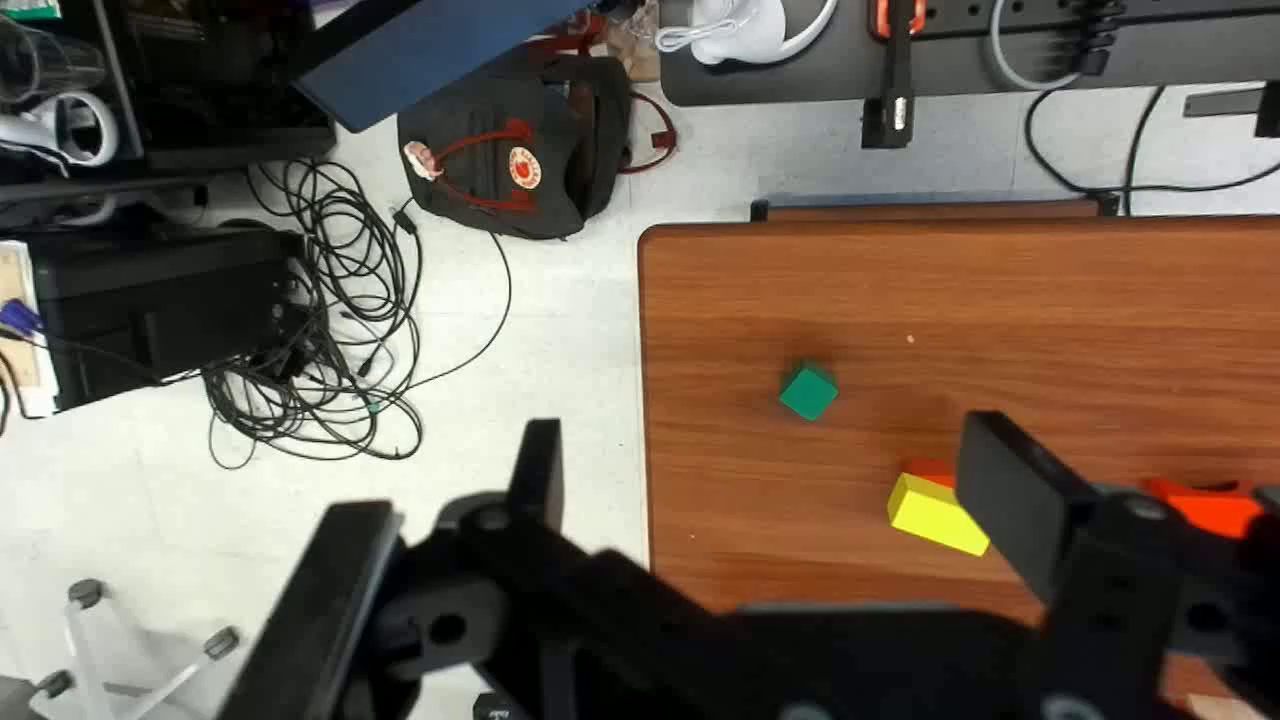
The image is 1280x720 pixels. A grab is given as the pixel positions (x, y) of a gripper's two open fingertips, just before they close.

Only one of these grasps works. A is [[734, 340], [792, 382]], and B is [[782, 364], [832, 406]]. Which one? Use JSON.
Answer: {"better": "B", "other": "finger_hits_object"}

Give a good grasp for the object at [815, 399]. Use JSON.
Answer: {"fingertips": [[780, 362], [838, 404]]}

